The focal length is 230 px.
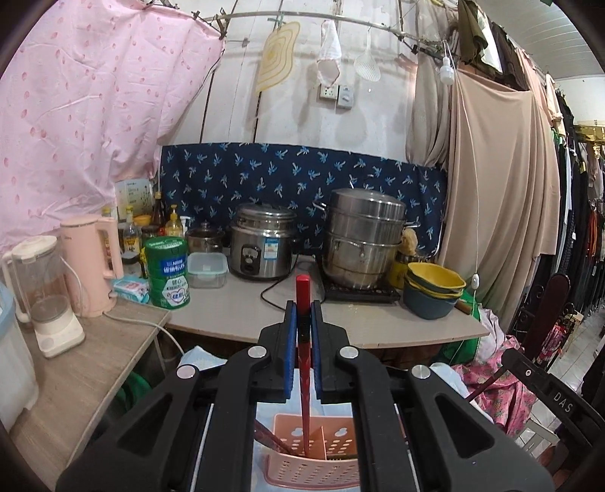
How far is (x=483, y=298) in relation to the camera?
1061 mm

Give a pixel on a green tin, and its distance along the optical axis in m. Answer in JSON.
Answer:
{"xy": [168, 273], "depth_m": 0.535}

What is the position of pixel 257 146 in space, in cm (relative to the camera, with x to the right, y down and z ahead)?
(-20.4, -44.1, 95.6)

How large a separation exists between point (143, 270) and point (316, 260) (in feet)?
2.466

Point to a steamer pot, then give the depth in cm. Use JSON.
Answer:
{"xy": [362, 242], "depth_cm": 71.1}

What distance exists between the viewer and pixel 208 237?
3.038 ft

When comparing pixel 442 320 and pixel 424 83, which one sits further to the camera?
pixel 424 83

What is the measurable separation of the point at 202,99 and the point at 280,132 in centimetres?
47.2

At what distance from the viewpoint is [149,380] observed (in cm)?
51.7

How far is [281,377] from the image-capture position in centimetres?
7.0

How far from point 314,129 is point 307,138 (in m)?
0.060

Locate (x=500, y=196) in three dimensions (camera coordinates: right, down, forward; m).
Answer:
(1.024, -0.252, 0.867)

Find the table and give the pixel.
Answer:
[340, 322]

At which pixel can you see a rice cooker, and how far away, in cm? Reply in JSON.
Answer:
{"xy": [261, 242], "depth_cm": 78.0}

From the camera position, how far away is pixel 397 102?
3.381 ft

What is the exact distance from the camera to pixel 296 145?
0.964 m

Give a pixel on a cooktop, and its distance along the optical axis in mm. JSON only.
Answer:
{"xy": [362, 293], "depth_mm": 763}

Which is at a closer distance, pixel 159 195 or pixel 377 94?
pixel 159 195

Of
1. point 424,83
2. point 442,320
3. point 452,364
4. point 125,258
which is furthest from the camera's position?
point 424,83

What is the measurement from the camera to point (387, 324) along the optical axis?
65.9 cm

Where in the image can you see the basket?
(313,450)

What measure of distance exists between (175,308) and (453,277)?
94.8 centimetres

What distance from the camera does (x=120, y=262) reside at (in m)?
0.437
